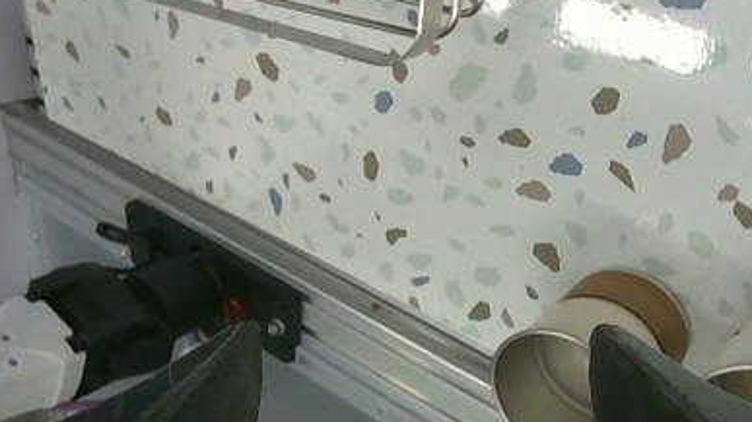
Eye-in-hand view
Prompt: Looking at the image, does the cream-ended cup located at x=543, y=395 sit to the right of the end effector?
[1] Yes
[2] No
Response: 1

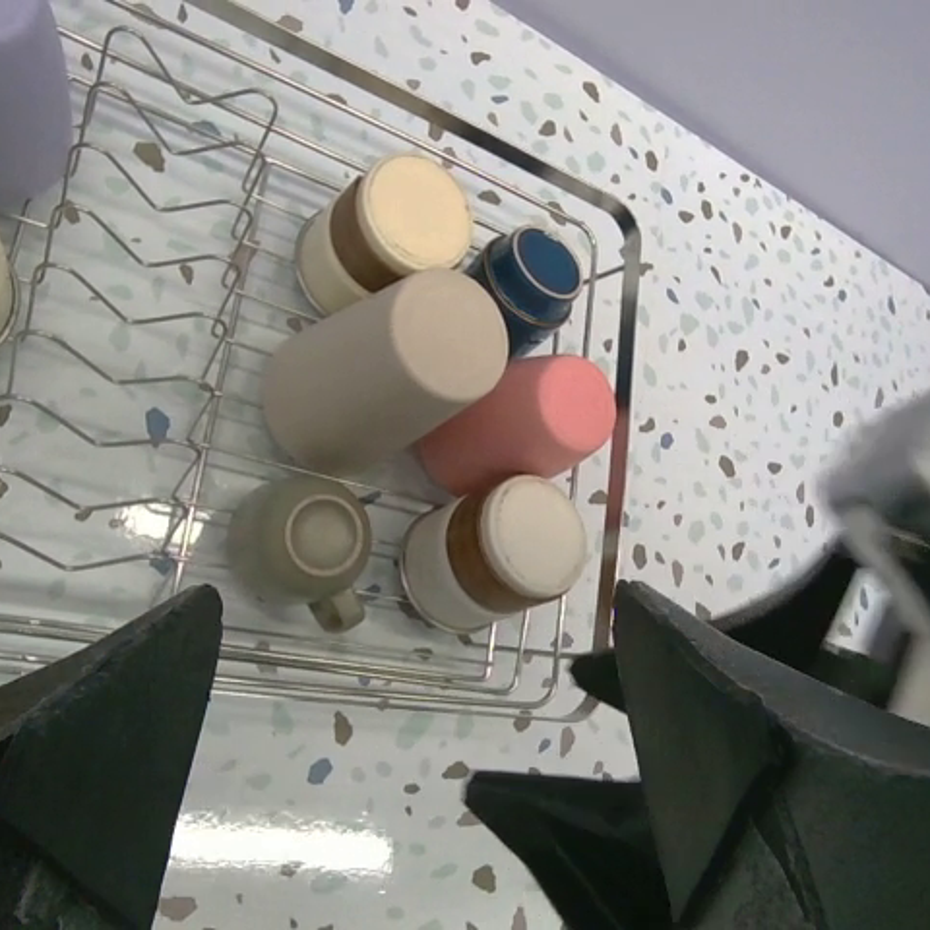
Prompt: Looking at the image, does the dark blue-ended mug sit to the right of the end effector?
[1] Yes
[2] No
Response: 1

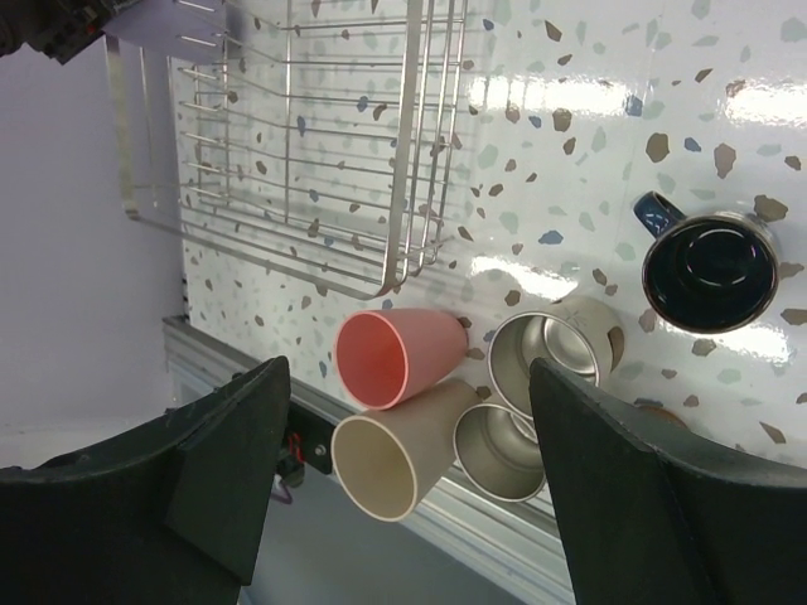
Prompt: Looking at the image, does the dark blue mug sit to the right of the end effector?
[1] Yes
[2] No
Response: 1

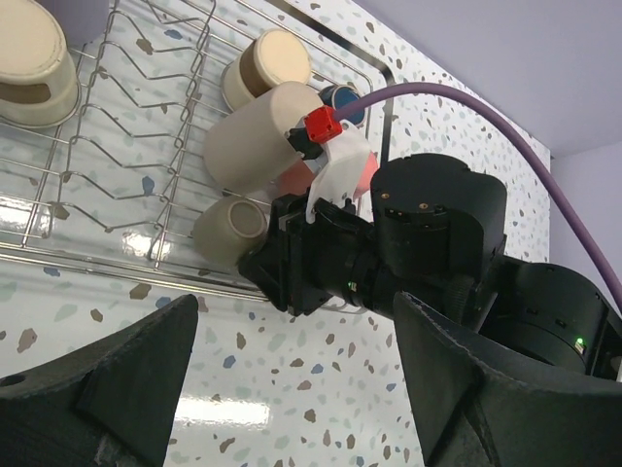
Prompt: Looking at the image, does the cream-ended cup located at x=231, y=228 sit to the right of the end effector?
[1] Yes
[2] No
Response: 2

